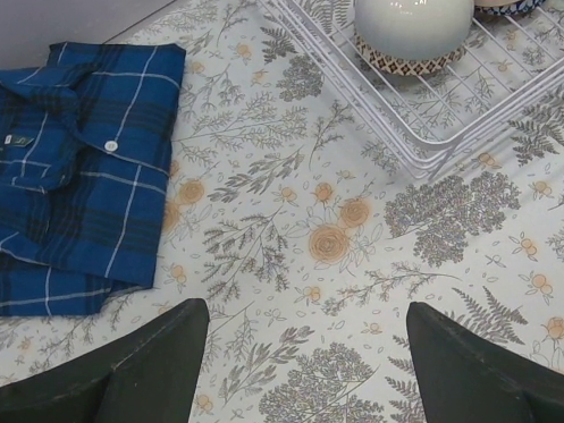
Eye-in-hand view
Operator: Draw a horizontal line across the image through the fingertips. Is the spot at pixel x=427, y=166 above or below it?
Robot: Above.
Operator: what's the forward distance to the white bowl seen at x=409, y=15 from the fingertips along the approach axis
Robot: 34.6cm.
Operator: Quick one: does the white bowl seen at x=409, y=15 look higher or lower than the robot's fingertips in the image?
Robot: Higher.
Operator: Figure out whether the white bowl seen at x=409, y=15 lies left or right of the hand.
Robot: Right.
